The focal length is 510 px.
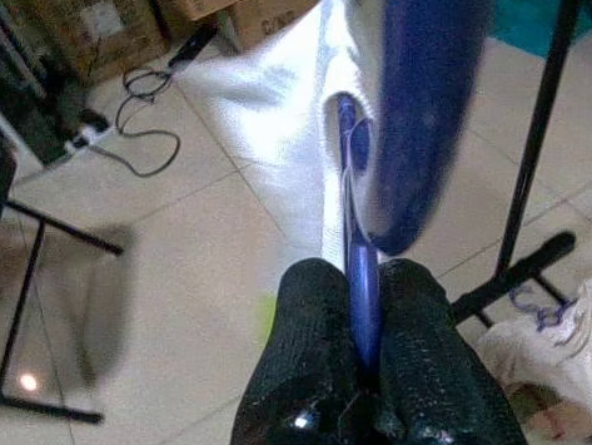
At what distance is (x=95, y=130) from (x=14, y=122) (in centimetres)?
20.3

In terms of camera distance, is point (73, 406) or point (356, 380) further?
point (73, 406)

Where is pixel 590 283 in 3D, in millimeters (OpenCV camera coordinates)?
(517, 108, 852)

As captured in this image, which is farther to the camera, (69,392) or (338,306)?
(69,392)

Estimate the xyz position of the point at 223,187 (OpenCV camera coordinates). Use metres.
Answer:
(-0.171, -0.082, 1.218)

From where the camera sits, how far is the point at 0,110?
4.549 ft

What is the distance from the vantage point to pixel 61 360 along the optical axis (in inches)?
40.12

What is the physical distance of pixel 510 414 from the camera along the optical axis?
2.47 inches

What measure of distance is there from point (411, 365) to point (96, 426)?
987mm

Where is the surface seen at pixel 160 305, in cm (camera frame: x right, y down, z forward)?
(-27.1, 16.7, 102.9)

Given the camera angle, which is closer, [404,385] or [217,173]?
[404,385]

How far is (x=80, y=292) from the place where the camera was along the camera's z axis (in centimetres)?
111.0

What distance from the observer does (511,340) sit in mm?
798

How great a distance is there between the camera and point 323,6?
15.5cm

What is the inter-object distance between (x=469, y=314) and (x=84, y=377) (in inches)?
28.76

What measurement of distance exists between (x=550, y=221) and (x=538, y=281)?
0.15m

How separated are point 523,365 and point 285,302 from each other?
0.80 meters

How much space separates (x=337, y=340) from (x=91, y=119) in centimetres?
157.1

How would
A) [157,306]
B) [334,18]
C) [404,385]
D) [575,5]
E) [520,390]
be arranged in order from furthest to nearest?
[157,306], [520,390], [575,5], [334,18], [404,385]

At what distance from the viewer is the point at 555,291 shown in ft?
2.86

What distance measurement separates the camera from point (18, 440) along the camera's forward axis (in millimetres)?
936

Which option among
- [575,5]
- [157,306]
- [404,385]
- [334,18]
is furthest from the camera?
[157,306]

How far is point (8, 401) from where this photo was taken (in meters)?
0.85
